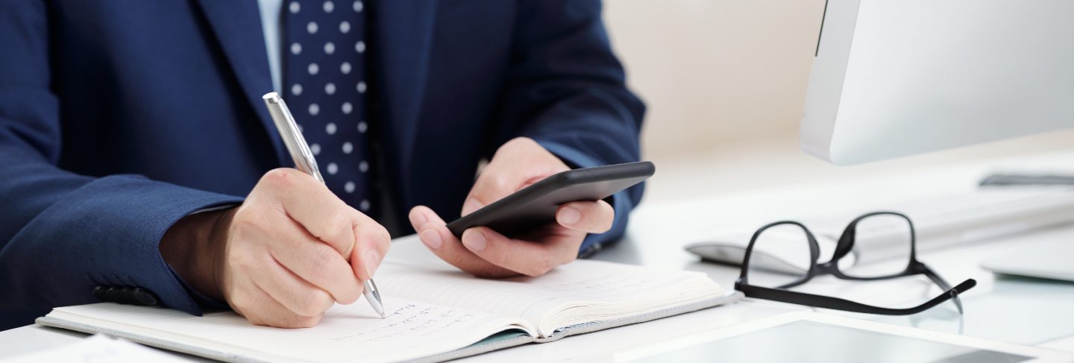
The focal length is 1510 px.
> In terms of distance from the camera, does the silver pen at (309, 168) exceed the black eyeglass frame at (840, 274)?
nope
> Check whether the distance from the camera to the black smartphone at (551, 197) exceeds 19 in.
yep
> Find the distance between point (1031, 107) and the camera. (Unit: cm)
Somewhere near 100.9 cm.
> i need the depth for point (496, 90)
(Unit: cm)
Point (496, 90) sits about 136.8 cm away.
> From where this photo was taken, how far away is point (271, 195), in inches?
I'd estimate 32.2 in.
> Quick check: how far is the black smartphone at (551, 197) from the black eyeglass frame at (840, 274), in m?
0.227 m
